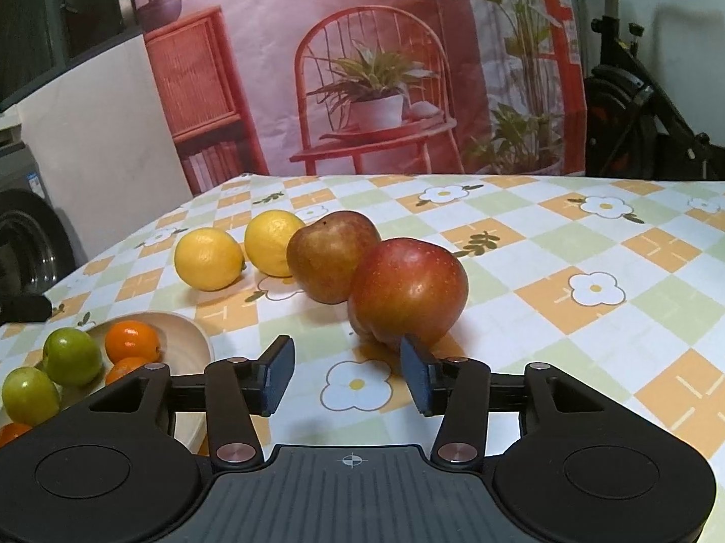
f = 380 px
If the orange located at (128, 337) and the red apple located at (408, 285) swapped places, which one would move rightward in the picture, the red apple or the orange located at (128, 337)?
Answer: The orange
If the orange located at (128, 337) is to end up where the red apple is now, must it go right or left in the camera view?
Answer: Right
